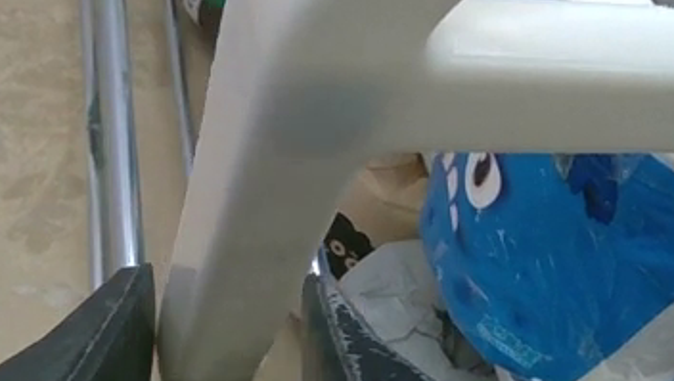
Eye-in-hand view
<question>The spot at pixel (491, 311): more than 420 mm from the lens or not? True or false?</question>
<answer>false</answer>
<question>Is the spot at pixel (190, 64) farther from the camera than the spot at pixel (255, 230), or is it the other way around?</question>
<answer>the spot at pixel (190, 64)</answer>
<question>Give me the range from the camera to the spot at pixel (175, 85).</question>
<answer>544 mm</answer>
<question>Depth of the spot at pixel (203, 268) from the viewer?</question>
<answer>104 mm</answer>
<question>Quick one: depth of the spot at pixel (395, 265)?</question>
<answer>338 mm</answer>
